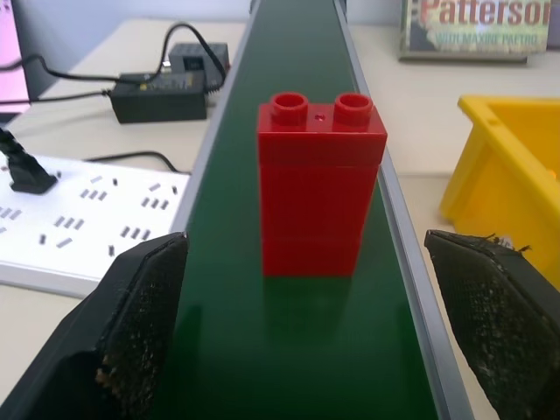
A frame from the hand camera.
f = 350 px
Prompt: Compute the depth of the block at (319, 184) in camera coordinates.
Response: About 9.6 centimeters from the camera.

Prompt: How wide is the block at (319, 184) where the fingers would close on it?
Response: It's about 3.1 centimeters across.

